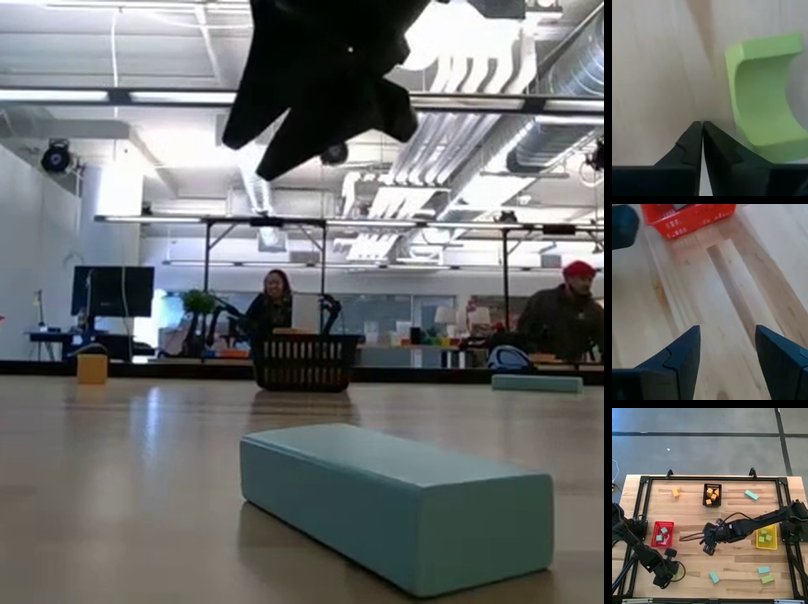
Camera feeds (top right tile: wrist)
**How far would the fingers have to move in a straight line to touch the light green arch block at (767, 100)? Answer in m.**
From the fingertips, the distance to the light green arch block at (767, 100) comes to 0.040m.

